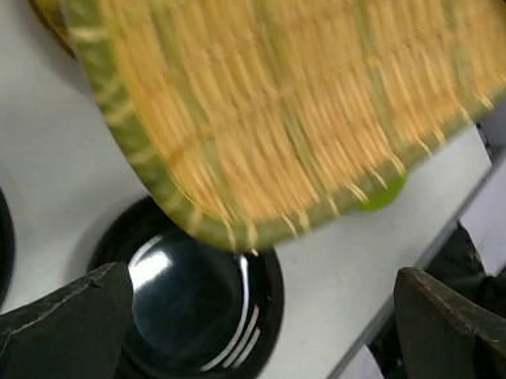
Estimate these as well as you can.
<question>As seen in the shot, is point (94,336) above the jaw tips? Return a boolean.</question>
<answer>False</answer>
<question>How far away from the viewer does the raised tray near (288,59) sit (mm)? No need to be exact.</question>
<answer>About 221 millimeters</answer>
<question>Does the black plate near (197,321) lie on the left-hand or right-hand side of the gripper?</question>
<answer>Left</answer>
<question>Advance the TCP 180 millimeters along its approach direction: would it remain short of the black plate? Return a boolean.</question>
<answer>False</answer>
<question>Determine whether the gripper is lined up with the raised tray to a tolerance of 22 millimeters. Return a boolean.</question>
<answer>True</answer>
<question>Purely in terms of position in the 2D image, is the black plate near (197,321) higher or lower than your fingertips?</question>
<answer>Lower</answer>
